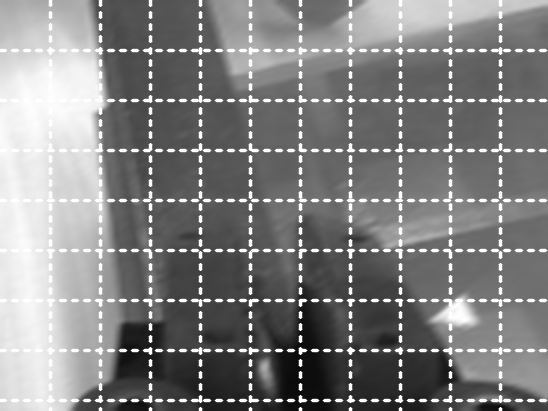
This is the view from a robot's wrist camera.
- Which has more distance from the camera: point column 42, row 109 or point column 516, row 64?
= point column 42, row 109
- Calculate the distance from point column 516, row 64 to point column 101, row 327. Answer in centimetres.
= 14.7
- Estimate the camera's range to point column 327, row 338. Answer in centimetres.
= 8.4
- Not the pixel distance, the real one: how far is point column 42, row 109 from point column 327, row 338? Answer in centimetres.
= 25.4
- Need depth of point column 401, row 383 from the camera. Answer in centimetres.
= 7.8
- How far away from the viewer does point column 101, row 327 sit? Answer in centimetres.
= 25.7
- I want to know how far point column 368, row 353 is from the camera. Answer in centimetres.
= 7.8
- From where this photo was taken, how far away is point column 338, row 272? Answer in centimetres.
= 9.1
